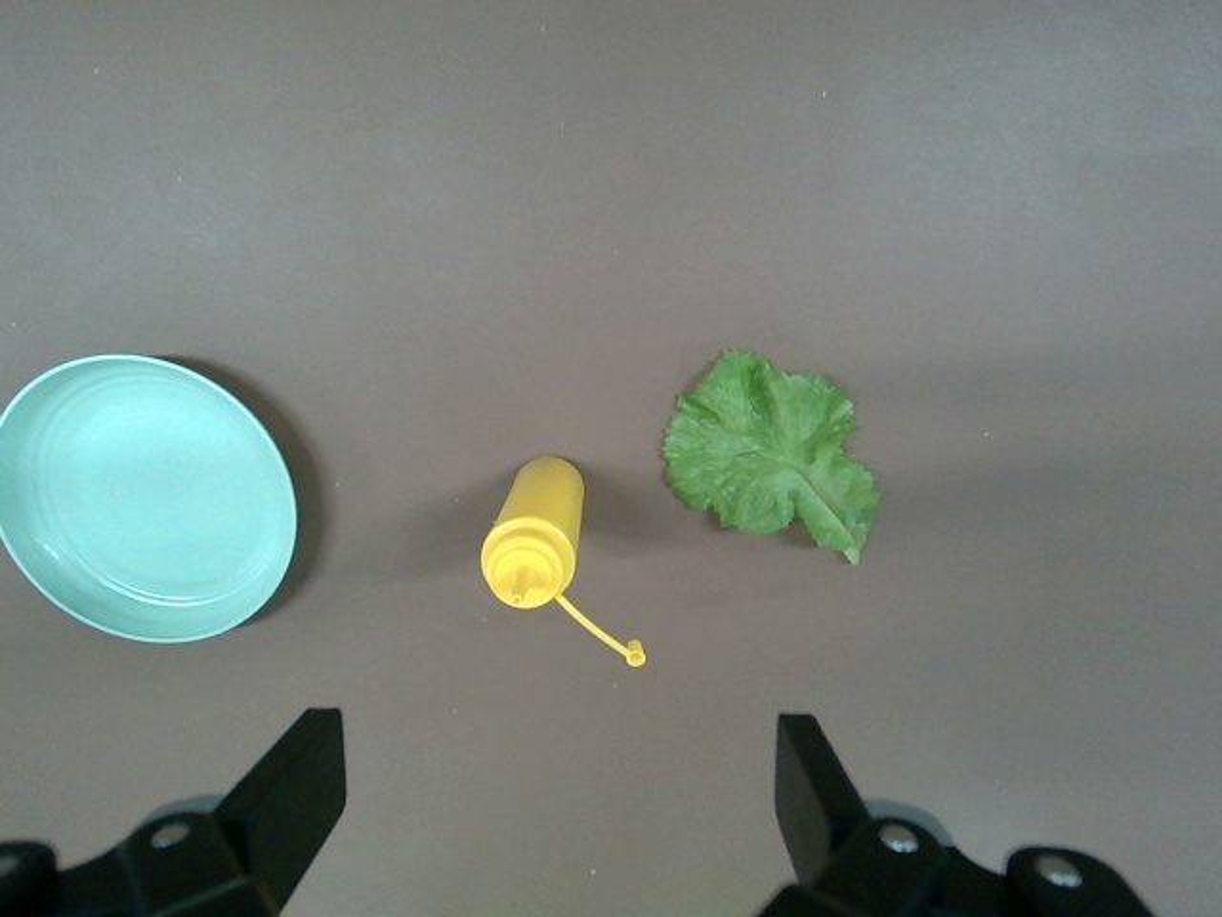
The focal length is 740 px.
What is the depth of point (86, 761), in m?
0.555
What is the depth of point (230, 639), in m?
0.530
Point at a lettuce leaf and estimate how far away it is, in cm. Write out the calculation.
Location: (753, 449)
Opposite edges: (675, 417), (873, 483)
Apparent size = sqrt((873 - 675)^2 + (483 - 417)^2) = 209 px
Real size: about 14.2 cm
Distance = focal length * real size / apparent size = 740 * 14.2 / 209 = 50.3 cm
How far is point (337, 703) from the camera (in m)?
0.544
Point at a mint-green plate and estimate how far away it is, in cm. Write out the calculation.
Location: (149, 507)
Opposite edges: (147, 358), (147, 640)
Apparent size = 640 - 358 = 282 px
Real size: about 19.4 cm
Distance = focal length * real size / apparent size = 740 * 19.4 / 282 = 50.9 cm
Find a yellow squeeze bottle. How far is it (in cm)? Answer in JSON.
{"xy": [527, 558], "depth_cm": 35.6}
